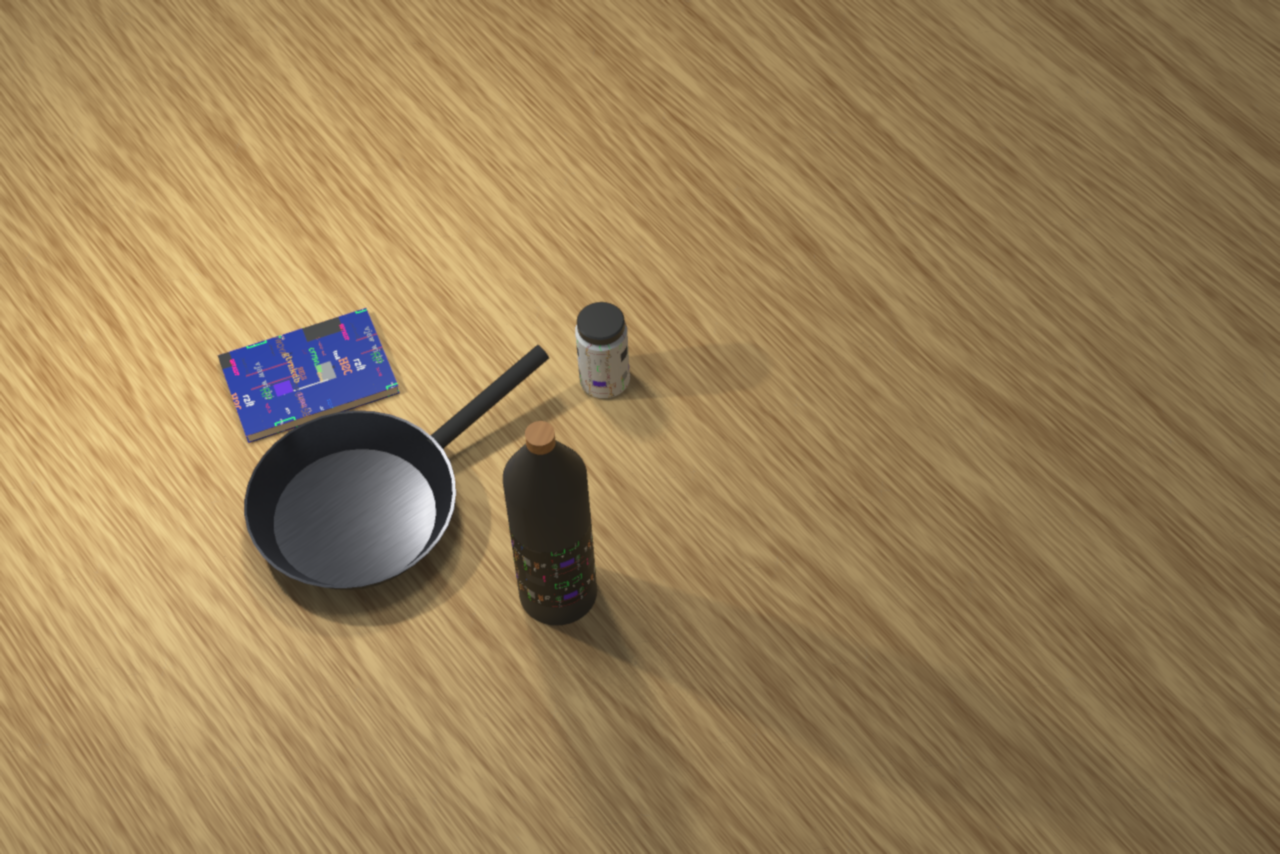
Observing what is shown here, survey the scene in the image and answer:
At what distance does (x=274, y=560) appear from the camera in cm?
241.6

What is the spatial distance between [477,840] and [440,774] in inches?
3.43

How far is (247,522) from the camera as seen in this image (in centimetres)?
243.4

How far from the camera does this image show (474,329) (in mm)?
2639

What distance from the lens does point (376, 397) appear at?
2.58m

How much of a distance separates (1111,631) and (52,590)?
1183mm

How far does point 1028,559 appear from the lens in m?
2.43

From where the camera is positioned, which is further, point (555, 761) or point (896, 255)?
point (896, 255)

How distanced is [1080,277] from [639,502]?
2.063 ft

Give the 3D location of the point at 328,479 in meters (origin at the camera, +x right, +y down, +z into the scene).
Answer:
(-0.362, 0.061, 2.514)

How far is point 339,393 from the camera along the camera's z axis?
2.57 m

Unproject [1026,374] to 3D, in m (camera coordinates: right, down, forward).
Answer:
(0.460, -0.063, 2.577)

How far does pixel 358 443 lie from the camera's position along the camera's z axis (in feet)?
8.31

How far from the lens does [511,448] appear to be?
99.86 inches

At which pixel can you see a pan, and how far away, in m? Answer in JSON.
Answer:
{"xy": [361, 491], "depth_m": 2.503}

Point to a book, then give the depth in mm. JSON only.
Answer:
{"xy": [308, 374], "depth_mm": 2587}

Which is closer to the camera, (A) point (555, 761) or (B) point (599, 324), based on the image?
(A) point (555, 761)

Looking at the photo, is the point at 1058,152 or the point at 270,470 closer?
the point at 270,470

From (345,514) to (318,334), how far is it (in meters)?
0.26
